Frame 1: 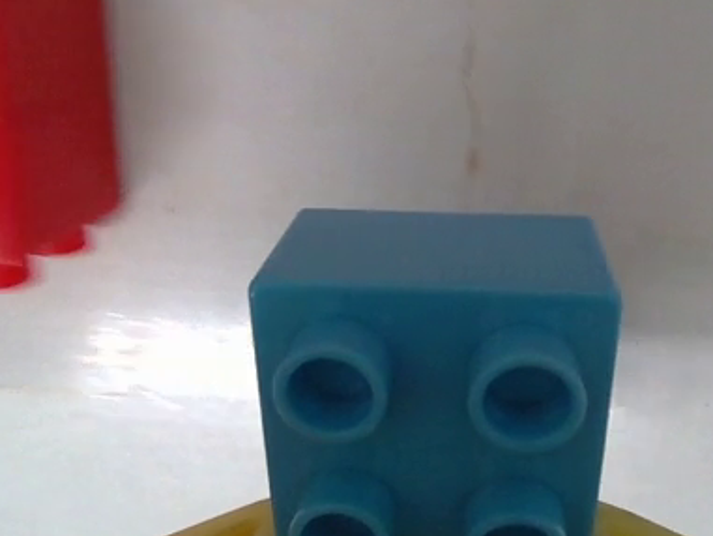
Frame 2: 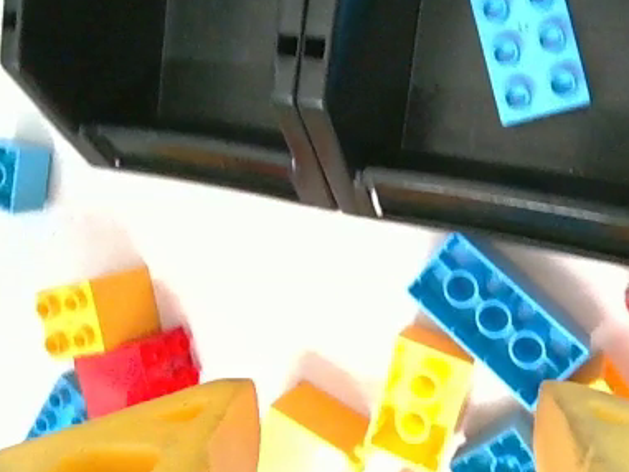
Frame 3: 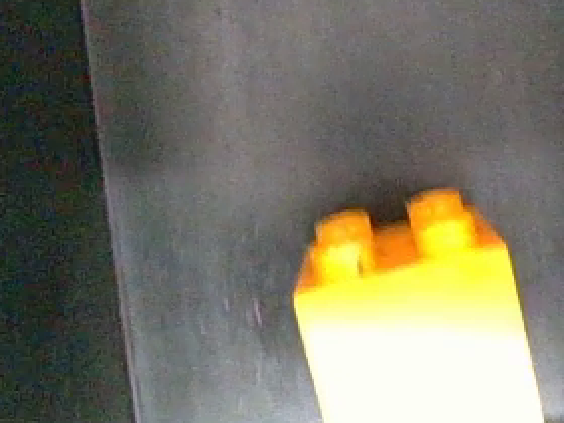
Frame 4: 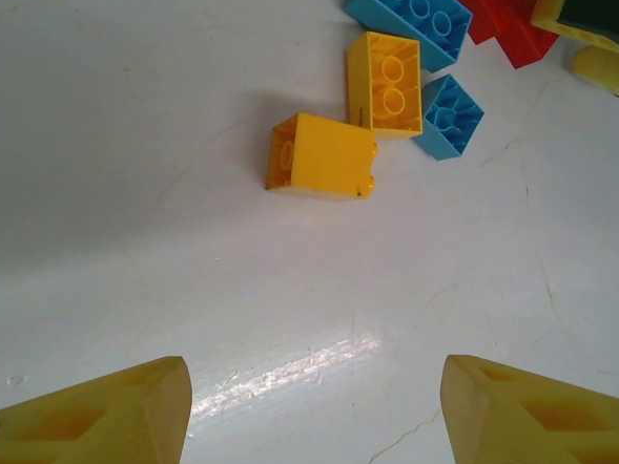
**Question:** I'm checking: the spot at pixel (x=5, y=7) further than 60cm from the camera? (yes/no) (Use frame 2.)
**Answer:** No

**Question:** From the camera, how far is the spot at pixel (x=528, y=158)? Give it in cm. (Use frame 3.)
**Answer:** 13.9cm

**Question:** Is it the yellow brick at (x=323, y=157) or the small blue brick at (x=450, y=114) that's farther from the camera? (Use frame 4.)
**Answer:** The small blue brick

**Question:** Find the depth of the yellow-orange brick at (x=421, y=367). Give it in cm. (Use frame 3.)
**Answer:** 11.1cm

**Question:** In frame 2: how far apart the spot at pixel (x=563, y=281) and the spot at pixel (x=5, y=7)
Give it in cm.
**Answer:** 23.0cm

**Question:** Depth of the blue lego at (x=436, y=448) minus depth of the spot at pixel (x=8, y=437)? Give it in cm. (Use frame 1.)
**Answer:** -8.1cm

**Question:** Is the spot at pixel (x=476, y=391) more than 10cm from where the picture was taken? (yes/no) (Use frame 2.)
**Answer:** Yes

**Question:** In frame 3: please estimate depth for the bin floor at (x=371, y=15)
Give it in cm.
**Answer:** 13.9cm

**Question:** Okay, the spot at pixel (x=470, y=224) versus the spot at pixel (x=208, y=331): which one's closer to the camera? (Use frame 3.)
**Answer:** The spot at pixel (x=470, y=224)

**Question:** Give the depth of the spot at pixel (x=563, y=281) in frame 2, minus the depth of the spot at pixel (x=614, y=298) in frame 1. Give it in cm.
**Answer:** 18.3cm

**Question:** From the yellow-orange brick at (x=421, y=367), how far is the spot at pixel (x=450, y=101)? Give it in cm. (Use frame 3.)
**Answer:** 5.2cm

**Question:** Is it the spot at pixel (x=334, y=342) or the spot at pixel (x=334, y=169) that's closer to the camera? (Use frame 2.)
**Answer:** The spot at pixel (x=334, y=169)

